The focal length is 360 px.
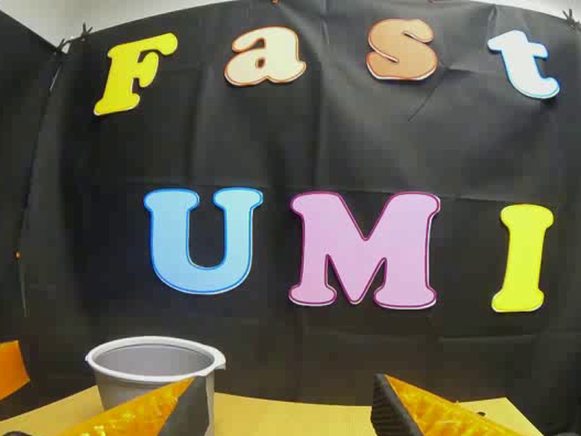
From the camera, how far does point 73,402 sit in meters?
0.630

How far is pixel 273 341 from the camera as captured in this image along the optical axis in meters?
0.820

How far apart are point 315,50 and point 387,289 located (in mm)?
750

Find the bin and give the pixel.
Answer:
(154, 374)

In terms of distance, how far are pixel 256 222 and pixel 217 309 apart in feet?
0.890

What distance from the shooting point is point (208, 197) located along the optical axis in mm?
880

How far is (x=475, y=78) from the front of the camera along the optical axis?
81.9cm

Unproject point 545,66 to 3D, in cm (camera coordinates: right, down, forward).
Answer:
(80.4, -55.1, 78.9)

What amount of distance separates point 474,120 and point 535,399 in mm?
903

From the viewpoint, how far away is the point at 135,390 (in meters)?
0.398

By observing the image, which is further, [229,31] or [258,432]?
[229,31]

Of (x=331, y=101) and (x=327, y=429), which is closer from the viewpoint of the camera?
(x=327, y=429)

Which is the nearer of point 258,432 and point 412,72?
point 258,432

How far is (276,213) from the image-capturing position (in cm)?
85.0

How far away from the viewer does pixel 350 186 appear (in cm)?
82.6

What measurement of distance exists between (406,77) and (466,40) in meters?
0.282

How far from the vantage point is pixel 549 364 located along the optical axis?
69.1cm

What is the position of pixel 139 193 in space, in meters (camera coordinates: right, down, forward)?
(-0.421, -0.081, 0.913)
